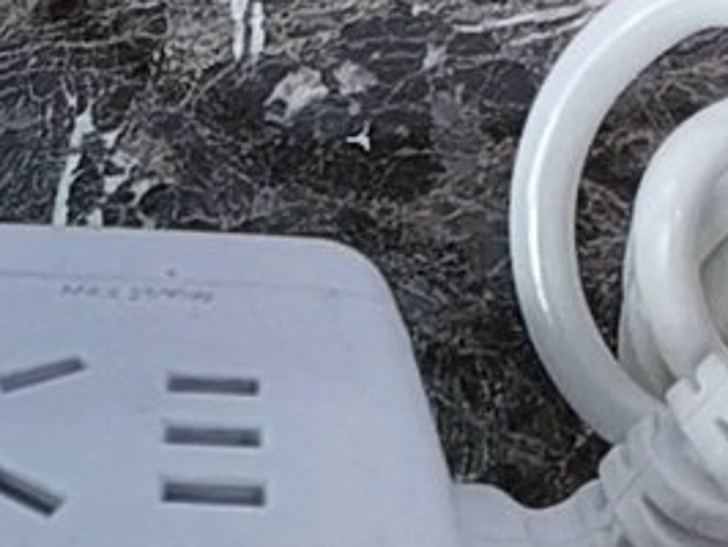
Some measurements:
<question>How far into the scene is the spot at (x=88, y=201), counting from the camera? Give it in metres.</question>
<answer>The camera is 0.241 meters from the spot at (x=88, y=201).</answer>
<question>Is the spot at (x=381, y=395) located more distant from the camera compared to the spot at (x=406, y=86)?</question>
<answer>no</answer>
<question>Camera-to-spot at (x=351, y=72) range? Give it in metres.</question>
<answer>The depth is 0.217 meters.</answer>
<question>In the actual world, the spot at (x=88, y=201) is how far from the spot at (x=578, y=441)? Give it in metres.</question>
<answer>I'd say 0.141 meters.</answer>
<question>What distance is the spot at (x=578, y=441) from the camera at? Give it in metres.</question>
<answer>0.175 meters from the camera.</answer>
